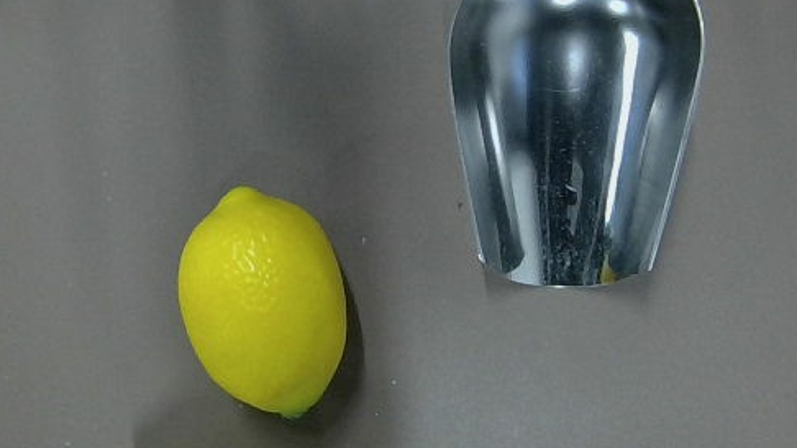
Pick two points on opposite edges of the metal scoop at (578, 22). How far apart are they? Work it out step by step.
Actual span ≈ 9.3 cm
Edge pixels: (455, 22), (701, 22)
Apparent span = 701 - 455 = 246 px
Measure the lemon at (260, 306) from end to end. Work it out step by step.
Actual span ≈ 7.6 cm
Edge pixels: (229, 392), (297, 207)
Apparent span = √((297 - 229)² + (392 - 207)²) = 197 px
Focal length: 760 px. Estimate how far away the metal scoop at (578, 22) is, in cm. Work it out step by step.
Depth = focal length · actual span / apparent span = 760 · 9.3 / 246 = 28.7 cm
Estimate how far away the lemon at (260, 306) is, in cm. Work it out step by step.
Depth = focal length · actual span / apparent span = 760 · 7.6 / 197 = 29.3 cm
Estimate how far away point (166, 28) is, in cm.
35.5
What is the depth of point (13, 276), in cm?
36.0
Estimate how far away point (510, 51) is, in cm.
29.8
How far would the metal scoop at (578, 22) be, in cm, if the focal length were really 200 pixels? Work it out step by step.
Depth = focal length · actual span / apparent span = 200 · 9.3 / 246 = 7.6 cm
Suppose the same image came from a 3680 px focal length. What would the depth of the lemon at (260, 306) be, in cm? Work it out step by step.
Depth = focal length · actual span / apparent span = 3680 · 7.6 / 197 = 142.0 cm
